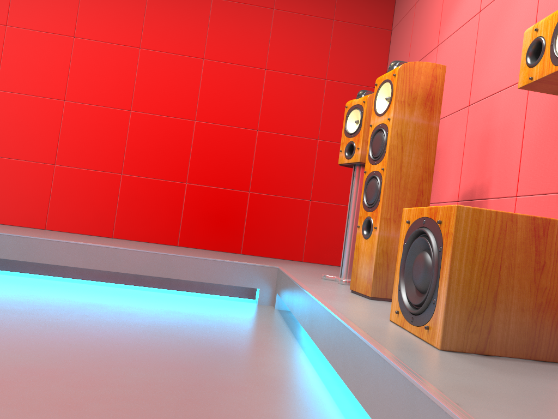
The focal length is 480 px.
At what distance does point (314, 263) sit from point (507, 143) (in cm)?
206

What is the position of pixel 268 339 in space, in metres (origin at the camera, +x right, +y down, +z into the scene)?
(-0.05, 0.58, 2.15)

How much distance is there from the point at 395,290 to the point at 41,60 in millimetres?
3395

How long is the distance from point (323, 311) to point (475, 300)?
601 millimetres

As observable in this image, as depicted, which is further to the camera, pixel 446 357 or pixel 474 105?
pixel 474 105

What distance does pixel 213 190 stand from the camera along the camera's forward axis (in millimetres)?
3829

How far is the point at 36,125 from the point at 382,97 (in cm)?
277

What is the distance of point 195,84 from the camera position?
3.83 metres

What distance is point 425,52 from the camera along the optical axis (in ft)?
10.5

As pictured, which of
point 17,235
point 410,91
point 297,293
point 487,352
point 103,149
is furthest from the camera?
point 103,149

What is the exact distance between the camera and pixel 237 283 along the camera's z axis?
9.97 ft

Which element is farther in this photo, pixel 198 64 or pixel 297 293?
pixel 198 64

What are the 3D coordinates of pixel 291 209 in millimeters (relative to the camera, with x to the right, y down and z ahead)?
(103, 2, 3899)

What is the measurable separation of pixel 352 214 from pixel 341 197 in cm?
135

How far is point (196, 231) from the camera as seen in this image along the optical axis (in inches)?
150

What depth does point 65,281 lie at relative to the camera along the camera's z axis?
2.98 m

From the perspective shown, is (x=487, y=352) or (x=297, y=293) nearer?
(x=487, y=352)

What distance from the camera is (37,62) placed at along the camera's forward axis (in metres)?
3.70

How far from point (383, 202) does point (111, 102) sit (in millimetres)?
2586

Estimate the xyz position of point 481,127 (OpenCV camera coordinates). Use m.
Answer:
(0.98, -0.40, 2.34)

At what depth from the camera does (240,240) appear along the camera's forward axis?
384cm

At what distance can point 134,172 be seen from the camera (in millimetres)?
3764

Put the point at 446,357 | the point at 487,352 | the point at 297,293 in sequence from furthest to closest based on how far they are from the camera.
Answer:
the point at 297,293
the point at 487,352
the point at 446,357
